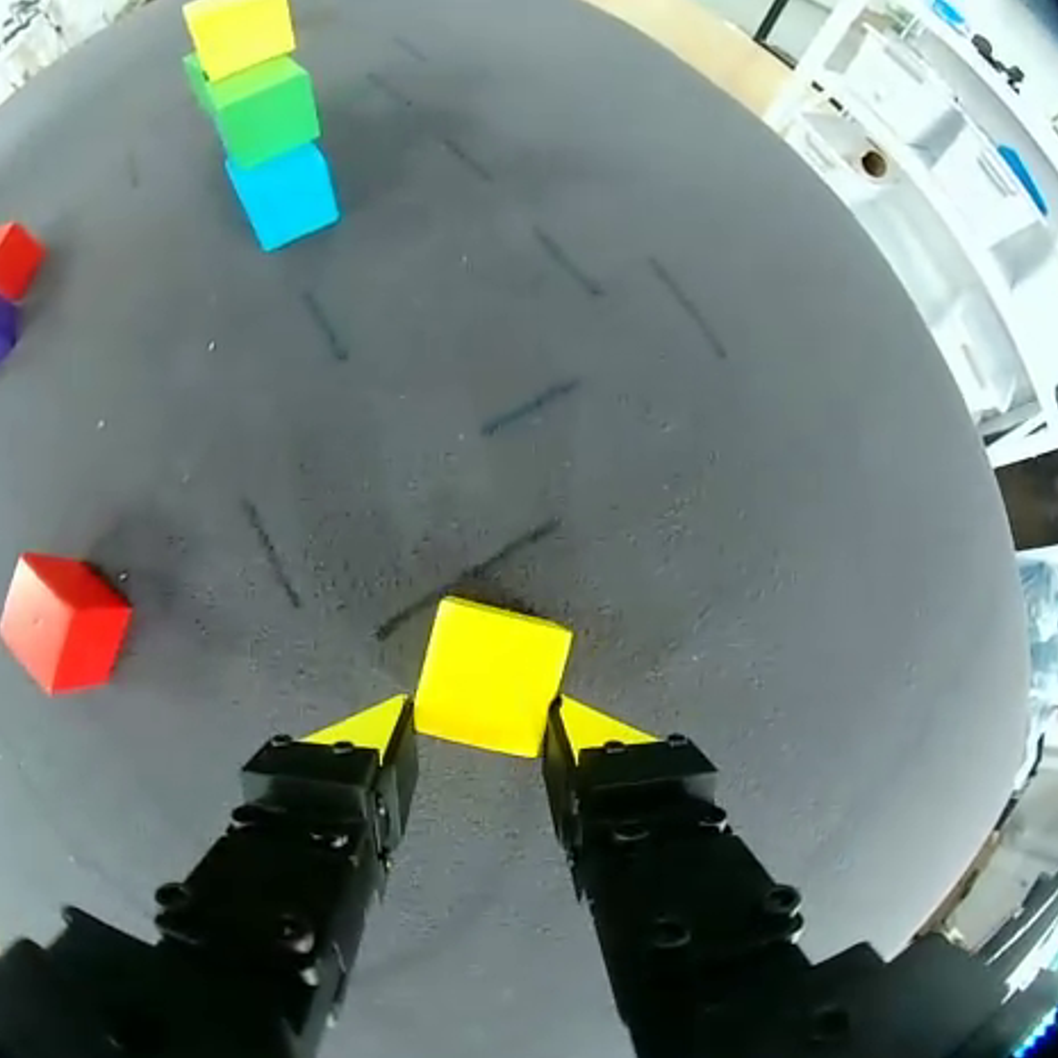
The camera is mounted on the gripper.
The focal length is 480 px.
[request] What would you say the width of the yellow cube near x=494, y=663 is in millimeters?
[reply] around 29 mm
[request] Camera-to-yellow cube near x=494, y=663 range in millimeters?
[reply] around 97 mm
